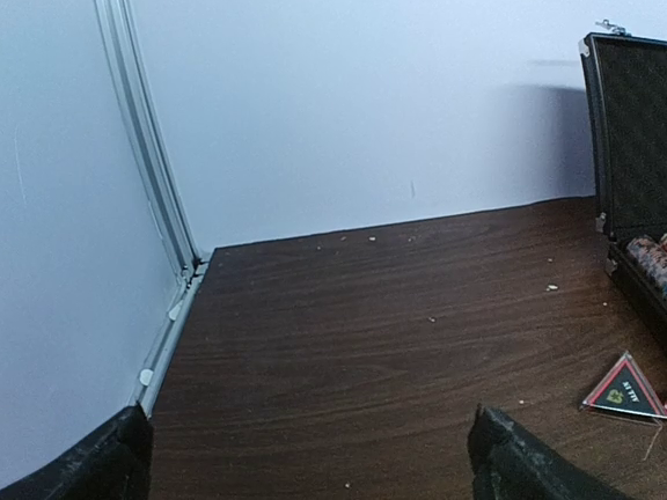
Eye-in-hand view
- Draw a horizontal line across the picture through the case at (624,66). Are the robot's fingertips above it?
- no
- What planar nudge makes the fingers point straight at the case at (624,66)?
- right: 31.8 cm, up: 12.5 cm
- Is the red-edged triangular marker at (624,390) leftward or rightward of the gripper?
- right
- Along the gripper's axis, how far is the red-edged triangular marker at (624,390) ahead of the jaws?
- 7.3 cm
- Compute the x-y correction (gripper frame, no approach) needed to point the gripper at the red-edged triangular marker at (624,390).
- right: 22.3 cm, down: 9.6 cm
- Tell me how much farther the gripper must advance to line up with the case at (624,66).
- 26.4 cm
